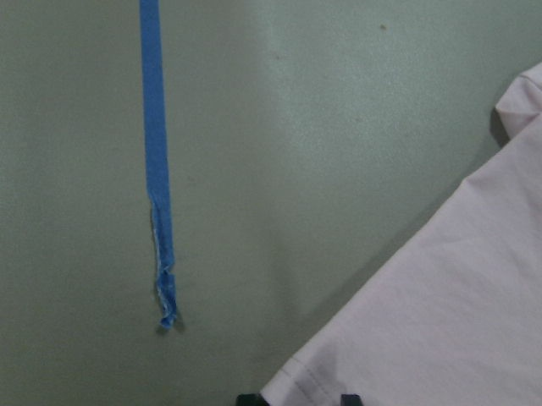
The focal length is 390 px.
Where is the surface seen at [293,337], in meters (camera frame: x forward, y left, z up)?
(0.167, -0.009, -0.056)

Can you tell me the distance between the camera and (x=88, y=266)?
6.61 inches

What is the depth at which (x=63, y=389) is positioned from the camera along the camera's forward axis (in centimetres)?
15.5

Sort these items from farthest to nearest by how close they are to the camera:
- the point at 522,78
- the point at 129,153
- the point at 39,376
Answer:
the point at 522,78, the point at 129,153, the point at 39,376

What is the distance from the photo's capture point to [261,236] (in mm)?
177

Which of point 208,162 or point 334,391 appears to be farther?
point 208,162

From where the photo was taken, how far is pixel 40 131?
181mm

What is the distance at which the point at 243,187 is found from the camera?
0.18 meters

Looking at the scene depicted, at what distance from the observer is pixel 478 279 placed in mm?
179

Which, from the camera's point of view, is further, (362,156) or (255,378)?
(362,156)

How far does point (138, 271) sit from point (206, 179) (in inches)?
1.97

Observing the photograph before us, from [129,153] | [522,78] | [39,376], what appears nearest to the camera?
[39,376]

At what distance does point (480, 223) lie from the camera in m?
0.19

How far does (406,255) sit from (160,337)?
113 mm

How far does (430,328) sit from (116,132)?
167 millimetres

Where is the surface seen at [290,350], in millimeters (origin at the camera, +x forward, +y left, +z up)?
(165, -8, -61)

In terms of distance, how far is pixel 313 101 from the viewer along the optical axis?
196 mm

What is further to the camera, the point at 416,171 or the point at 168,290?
the point at 416,171

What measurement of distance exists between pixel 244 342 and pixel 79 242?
8.3cm

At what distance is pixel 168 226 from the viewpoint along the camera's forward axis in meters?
0.17

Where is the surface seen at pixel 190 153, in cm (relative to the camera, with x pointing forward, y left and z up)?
(18.4, 3.8, 2.4)

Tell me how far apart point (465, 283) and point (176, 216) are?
134 millimetres

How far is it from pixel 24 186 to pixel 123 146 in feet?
0.15
